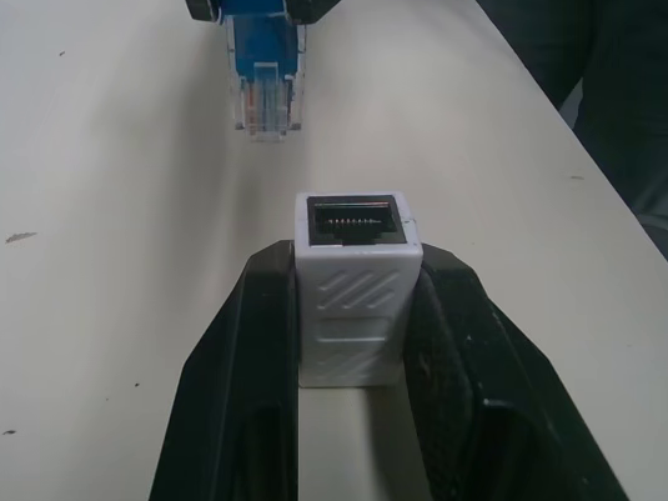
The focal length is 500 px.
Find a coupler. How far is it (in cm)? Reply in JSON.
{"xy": [356, 282], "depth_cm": 8.0}
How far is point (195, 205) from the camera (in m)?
0.131
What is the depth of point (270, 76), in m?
0.087
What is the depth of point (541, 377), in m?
0.062
